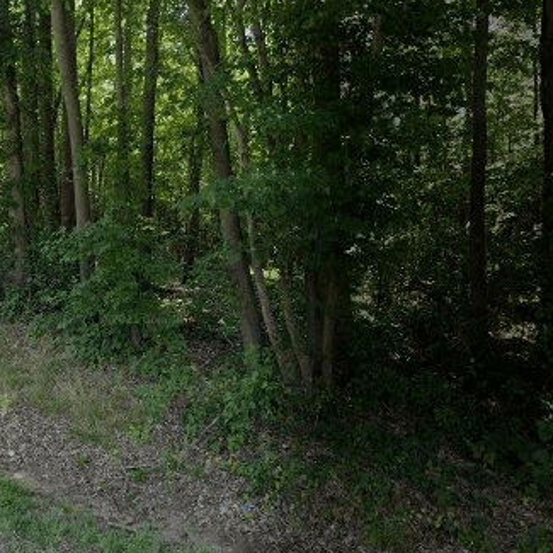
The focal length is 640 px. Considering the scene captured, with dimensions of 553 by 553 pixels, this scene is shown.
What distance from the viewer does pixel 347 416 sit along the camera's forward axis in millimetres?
6851

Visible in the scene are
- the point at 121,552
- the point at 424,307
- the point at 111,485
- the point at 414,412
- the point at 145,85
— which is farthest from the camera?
the point at 145,85

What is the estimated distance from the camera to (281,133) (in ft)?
20.0

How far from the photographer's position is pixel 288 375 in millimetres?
6981

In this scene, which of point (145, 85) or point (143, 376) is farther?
point (145, 85)

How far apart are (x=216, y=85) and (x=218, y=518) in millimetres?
3888

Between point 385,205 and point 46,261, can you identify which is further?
point 46,261

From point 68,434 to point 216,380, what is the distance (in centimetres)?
169

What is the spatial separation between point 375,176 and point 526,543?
11.0 feet

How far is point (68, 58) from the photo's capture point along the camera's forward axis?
813 cm

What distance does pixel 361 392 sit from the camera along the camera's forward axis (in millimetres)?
7201

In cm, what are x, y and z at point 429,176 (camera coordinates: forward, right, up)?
(826, 191, 130)

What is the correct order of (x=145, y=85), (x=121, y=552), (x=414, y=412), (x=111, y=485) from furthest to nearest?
(x=145, y=85)
(x=414, y=412)
(x=111, y=485)
(x=121, y=552)

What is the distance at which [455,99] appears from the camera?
19.7ft

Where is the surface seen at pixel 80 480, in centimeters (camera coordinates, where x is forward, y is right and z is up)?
(603, -186, -191)

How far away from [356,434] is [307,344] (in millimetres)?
1040

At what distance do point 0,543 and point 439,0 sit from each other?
5.89 metres

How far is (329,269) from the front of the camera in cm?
650

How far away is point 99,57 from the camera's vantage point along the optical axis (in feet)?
51.4

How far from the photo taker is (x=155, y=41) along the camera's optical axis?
11.4 m

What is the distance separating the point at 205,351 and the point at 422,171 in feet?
11.9

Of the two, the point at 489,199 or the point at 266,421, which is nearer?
the point at 266,421

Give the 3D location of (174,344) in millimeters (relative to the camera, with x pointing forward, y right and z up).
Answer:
(7930, -1292, -832)
